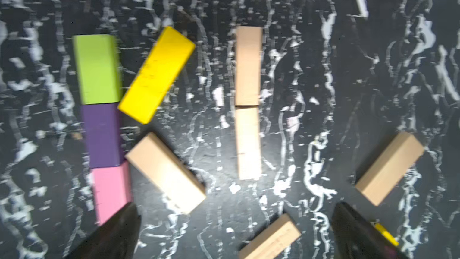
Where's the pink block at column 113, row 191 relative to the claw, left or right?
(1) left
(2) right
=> (1)
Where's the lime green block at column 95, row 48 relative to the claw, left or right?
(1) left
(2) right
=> (1)
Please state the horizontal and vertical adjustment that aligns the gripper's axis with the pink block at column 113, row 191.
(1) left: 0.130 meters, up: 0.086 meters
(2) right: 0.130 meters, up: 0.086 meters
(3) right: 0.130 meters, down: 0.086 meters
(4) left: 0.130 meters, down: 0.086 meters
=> (4)
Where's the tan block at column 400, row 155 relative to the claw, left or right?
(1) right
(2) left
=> (1)
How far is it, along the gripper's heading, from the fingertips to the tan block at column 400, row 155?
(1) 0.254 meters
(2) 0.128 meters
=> (2)
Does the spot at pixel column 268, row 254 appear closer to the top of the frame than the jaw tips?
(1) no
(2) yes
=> (1)
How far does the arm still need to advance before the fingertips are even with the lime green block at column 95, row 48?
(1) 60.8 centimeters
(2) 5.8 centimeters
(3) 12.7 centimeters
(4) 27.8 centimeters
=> (3)
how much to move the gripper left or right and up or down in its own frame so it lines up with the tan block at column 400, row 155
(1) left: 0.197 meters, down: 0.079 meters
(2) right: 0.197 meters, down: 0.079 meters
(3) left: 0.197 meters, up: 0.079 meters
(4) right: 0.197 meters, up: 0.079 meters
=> (2)
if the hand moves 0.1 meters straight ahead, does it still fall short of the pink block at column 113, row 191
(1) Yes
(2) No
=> (2)
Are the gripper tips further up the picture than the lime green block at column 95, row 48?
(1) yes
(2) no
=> (2)
